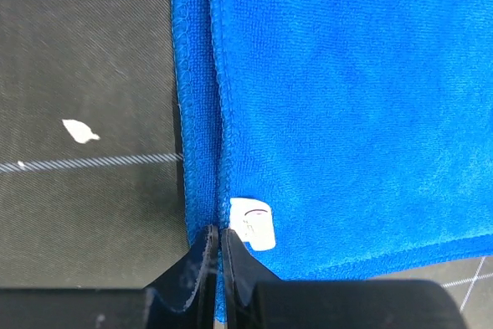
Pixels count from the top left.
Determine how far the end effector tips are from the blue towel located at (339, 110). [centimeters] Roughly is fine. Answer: roughly 8cm
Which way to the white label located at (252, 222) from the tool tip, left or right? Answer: Right, I think.
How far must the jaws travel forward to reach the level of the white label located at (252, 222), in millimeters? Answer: The white label located at (252, 222) is 6mm ahead.
